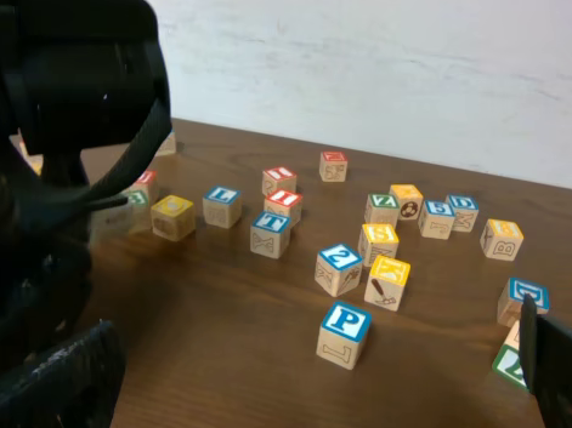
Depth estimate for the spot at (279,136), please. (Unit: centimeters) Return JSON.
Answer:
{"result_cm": 63.7}
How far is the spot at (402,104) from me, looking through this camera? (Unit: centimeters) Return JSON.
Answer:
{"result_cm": 56.0}
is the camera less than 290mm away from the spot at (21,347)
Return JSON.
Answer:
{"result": true}
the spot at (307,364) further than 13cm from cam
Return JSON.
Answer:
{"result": true}
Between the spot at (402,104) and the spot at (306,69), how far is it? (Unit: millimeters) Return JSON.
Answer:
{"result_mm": 149}
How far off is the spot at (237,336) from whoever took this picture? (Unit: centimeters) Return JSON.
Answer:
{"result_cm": 30.1}
